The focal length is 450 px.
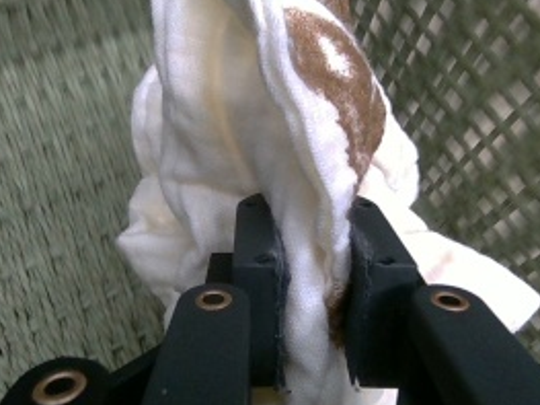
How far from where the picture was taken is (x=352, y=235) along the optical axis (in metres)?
0.088

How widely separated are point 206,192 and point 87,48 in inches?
6.64

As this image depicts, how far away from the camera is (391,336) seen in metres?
0.080

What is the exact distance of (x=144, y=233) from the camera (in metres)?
0.137

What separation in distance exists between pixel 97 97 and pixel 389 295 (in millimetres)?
196

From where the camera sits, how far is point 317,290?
8.7 centimetres

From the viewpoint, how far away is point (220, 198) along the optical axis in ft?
0.361

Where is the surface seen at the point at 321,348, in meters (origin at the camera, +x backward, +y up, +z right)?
(-0.087, -0.029, 0.010)

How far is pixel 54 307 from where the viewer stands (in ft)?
0.605

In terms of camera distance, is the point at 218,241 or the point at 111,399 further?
the point at 218,241

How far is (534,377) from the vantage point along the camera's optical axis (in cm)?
5.5

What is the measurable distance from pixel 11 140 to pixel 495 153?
21.5cm

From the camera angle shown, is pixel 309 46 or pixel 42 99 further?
pixel 42 99

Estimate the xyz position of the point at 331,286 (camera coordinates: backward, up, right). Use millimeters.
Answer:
(-88, -16, 12)

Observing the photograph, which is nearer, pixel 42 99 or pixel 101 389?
pixel 101 389

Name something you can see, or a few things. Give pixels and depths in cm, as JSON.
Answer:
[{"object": "cloth", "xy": [282, 149], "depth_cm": 9.1}]

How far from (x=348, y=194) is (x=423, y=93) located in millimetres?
128

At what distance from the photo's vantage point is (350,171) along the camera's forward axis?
0.089 meters
